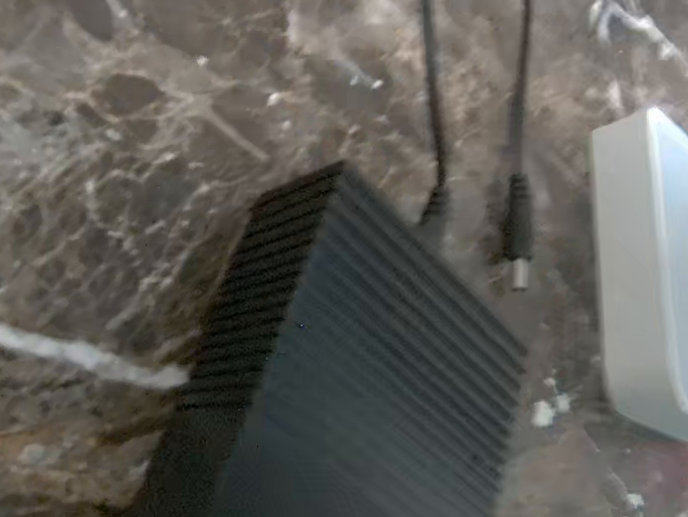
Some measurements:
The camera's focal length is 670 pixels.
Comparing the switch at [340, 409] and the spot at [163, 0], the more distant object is the spot at [163, 0].
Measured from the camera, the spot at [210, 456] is 10.1 cm away.
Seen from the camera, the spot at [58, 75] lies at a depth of 12.0 cm.
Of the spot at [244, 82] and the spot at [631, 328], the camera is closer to the spot at [244, 82].
